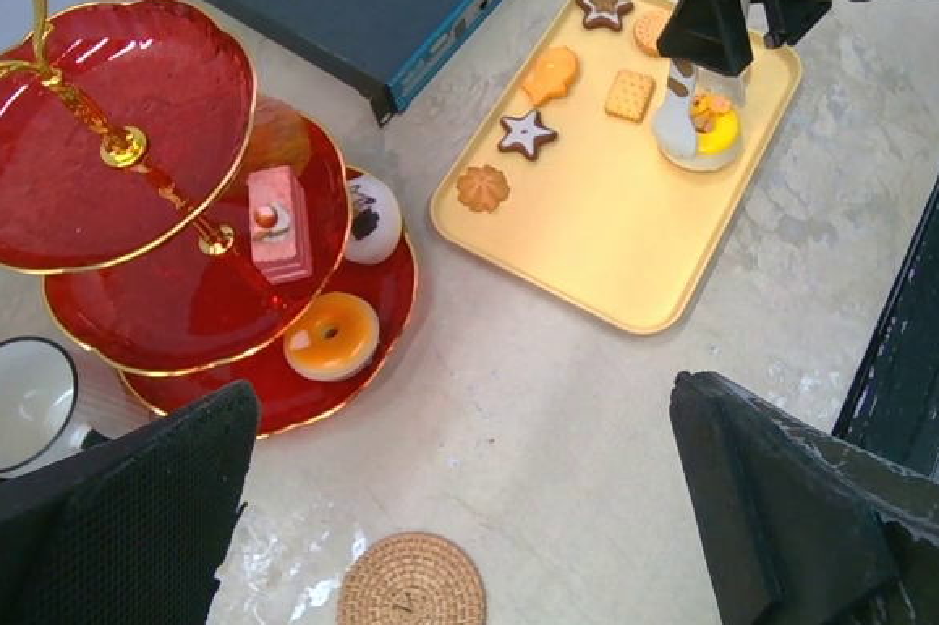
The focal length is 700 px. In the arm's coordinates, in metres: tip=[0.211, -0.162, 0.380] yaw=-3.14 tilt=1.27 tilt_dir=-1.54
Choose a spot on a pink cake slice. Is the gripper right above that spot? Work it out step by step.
Pink cake slice: at (280, 242)
Spot straight below the gripper: (542, 534)
Gap right in the picture ≈ -0.147 m
Gap up in the picture ≈ 0.151 m
Picture right, in the arm's axes = (cos(yaw), sin(yaw)) = (cos(-3.14), sin(-3.14)) = (-1.000, -0.002)
Picture up, in the arm's axes = (-sin(yaw), cos(yaw)) = (0.002, -1.000)
Move = gap right · picture right + gap up · picture up = -0.147 · (-1.000, -0.002) + 0.151 · (0.002, -1.000) = (0.147, -0.151) m
Target = tip + move = (0.211, -0.162) + (0.147, -0.151) = (0.358, -0.313) m
Length of the move = √(0.147² + (-0.151)²) = 0.211 m
Lined up (within 0.02 m)? 0.211 ≥ 0.02, so no
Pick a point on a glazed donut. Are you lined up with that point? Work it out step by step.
Glazed donut: at (332, 334)
Spot straight below the gripper: (542, 534)
Gap right in the picture ≈ -0.150 m
Gap up in the picture ≈ 0.134 m
Picture right, in the arm's axes = (cos(yaw), sin(yaw)) = (cos(-3.14), sin(-3.14)) = (-1.000, -0.002)
Picture up, in the arm's axes = (-sin(yaw), cos(yaw)) = (0.002, -1.000)
Move = gap right · picture right + gap up · picture up = -0.150 · (-1.000, -0.002) + 0.134 · (0.002, -1.000) = (0.150, -0.134) m
Target = tip + move = (0.211, -0.162) + (0.150, -0.134) = (0.361, -0.296) m
Length of the move = √(0.150² + (-0.134)²) = 0.201 m
Lined up (within 0.02 m)? 0.201 ≥ 0.02, so no
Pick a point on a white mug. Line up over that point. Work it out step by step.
White mug: at (13, 426)
Spot straight below the gripper: (542, 534)
Gap right in the picture ≈ -0.342 m
Gap up in the picture ≈ 0.059 m
Picture right, in the arm's axes = (cos(yaw), sin(yaw)) = (cos(-3.14), sin(-3.14)) = (-1.000, -0.002)
Picture up, in the arm's axes = (-sin(yaw), cos(yaw)) = (0.002, -1.000)
Move = gap right · picture right + gap up · picture up = -0.342 · (-1.000, -0.002) + 0.059 · (0.002, -1.000) = (0.342, -0.058) m
Target = tip + move = (0.211, -0.162) + (0.342, -0.058) = (0.553, -0.220) m
Length of the move = √(0.342² + (-0.058)²) = 0.347 m
Lined up already (within 0.02 m)? 0.347 ≥ 0.02, so no
